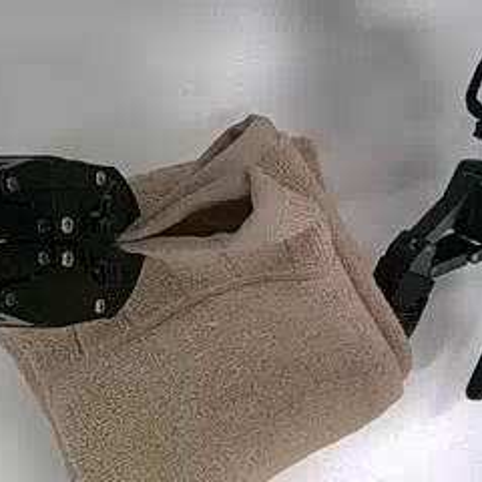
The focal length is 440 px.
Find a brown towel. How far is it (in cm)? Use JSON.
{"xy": [246, 364], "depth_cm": 24.1}
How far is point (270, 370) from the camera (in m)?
0.244
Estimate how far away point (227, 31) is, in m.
0.280
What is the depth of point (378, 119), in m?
0.326
